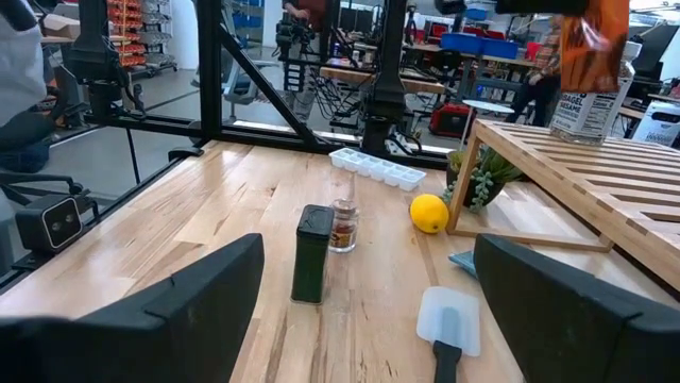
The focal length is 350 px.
Drawing a vertical line through the lemon, how many of the black lid and the lemon lie strictly to its left in the picture: none or one?
one

From the camera, which is not to the right of the other, the black lid or the lemon?
the black lid

